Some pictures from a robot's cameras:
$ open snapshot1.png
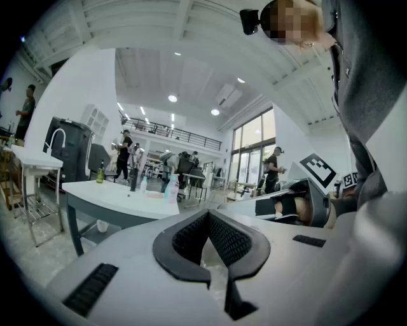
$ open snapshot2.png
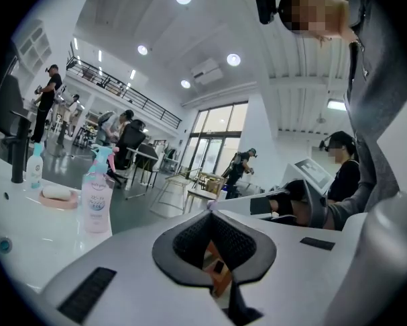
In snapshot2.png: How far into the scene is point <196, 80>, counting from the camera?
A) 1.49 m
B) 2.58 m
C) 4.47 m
C
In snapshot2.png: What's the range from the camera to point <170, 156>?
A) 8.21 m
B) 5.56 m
B
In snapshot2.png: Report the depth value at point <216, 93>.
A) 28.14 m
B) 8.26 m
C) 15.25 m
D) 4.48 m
D
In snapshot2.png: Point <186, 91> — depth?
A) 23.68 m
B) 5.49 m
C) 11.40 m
B
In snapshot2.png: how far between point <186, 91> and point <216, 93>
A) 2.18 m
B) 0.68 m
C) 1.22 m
A
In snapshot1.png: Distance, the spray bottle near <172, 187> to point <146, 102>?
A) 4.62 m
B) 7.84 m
B
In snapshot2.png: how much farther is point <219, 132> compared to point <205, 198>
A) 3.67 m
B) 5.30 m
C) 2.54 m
A
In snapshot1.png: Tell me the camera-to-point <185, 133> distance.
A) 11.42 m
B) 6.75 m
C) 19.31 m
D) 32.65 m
B
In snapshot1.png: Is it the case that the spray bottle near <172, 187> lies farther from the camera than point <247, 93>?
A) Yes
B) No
B
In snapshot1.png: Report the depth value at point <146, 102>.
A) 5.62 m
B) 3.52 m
A
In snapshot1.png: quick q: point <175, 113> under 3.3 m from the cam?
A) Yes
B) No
B
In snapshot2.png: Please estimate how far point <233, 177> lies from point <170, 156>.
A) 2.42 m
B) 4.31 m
B
